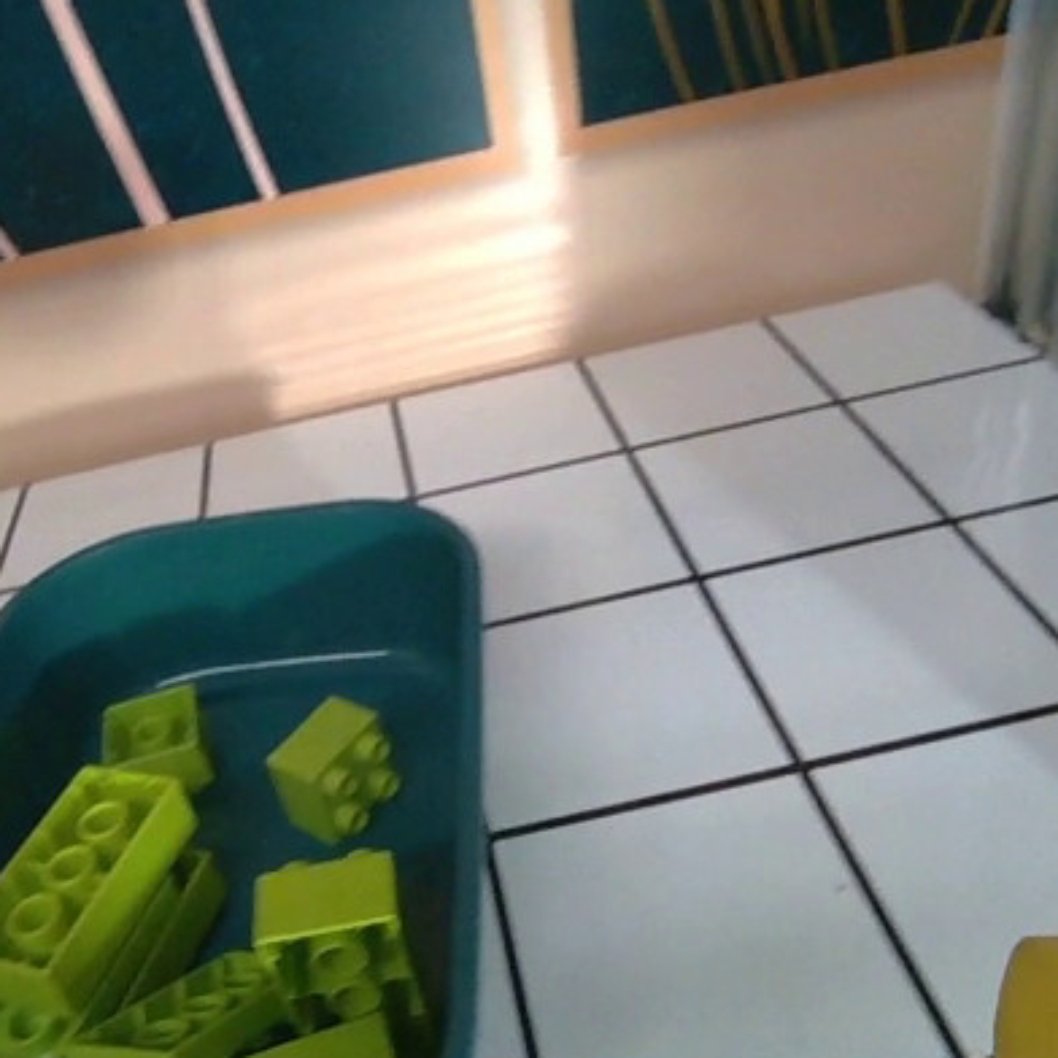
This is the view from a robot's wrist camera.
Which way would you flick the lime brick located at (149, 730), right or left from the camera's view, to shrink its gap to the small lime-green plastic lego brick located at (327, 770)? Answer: Right
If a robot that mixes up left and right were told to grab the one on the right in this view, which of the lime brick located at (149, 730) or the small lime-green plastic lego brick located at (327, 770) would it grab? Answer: The lime brick
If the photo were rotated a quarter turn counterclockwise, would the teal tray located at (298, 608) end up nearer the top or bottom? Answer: Bottom
